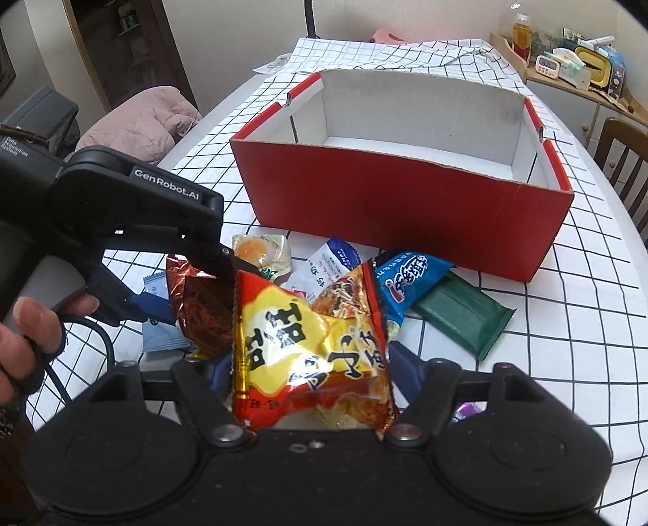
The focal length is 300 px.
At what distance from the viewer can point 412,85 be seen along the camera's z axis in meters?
0.317

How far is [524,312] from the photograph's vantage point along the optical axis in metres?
0.219

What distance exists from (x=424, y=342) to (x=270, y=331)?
0.477ft

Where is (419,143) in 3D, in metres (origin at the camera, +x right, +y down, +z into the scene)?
(0.142, -0.187, 0.378)

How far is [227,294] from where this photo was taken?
0.178 meters

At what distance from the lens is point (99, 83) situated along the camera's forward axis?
4.496 feet

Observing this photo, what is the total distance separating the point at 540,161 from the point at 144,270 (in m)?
0.438

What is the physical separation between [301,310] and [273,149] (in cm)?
15.4

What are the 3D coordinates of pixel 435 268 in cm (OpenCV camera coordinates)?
(9.0, -0.6, 22.1)

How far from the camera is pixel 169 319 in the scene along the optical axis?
7.96 inches

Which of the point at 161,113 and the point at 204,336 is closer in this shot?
the point at 204,336

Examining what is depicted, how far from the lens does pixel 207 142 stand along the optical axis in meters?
0.489

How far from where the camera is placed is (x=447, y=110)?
323mm

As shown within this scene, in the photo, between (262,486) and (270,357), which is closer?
(262,486)

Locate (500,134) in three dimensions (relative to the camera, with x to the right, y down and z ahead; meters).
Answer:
(0.239, -0.186, 0.311)

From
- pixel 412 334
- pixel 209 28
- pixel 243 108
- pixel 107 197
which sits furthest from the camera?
pixel 209 28

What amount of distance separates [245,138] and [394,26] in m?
1.008

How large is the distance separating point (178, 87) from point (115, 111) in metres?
1.793

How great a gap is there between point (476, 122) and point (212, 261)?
0.362m

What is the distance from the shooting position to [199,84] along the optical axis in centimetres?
109.4

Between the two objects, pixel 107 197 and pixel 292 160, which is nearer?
pixel 107 197

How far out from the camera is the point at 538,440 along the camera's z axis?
0.045 metres

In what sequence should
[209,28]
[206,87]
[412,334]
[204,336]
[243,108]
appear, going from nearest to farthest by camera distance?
[204,336] < [412,334] < [243,108] < [209,28] < [206,87]
